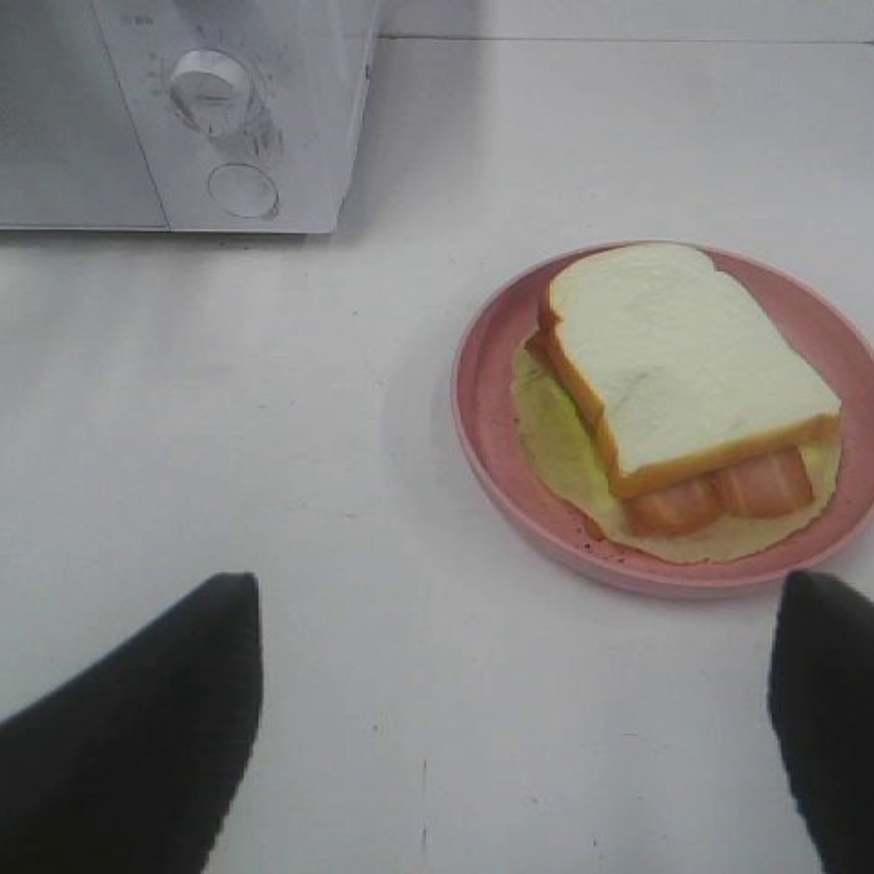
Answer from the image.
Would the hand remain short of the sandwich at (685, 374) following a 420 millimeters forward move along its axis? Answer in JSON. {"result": false}
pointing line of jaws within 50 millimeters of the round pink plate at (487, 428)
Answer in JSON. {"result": false}
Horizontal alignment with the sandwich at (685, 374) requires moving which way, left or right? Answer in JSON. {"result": "right"}
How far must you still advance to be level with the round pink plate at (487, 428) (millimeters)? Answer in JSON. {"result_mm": 306}
